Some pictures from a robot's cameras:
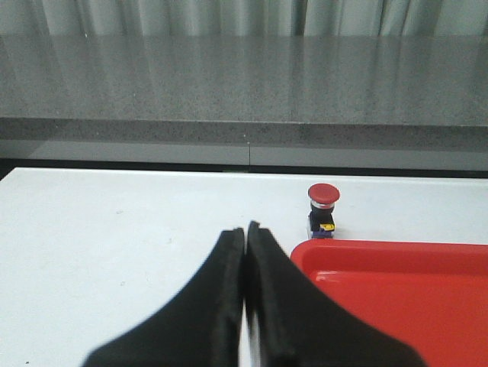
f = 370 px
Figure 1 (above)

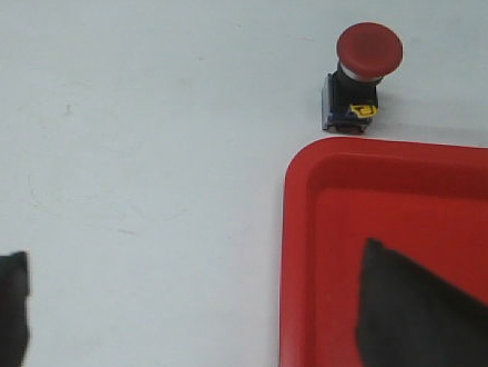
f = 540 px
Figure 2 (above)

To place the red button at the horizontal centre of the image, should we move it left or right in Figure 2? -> left
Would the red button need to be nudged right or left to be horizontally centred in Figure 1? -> left
